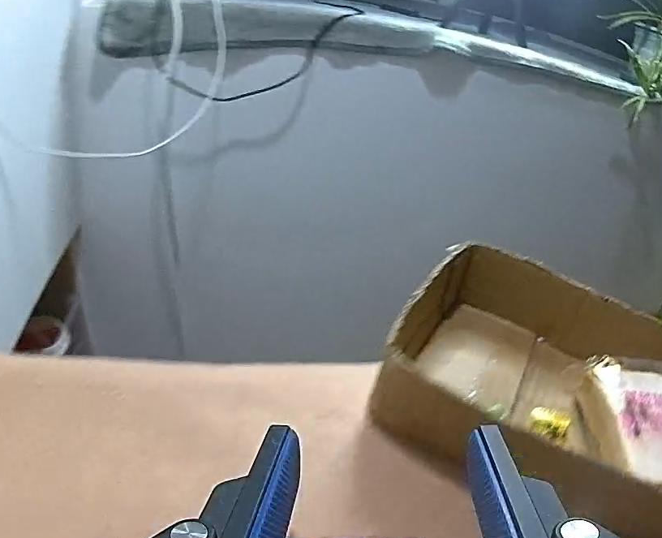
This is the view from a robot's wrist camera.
the spot at pixel (311, 291)/the spot at pixel (408, 509) farther from lens: The spot at pixel (311, 291).
farther of the spot at pixel (470, 220) and the spot at pixel (313, 484): The spot at pixel (470, 220).
distance from camera to the spot at pixel (226, 444): 27.3 centimeters.
the spot at pixel (473, 283) distance from viewpoint: 40.0 centimeters.
the spot at pixel (337, 429) depth (from camera): 29.4 centimeters.
true distance the spot at pixel (408, 509) to the spot at pixel (470, 220): 56.1 centimeters.
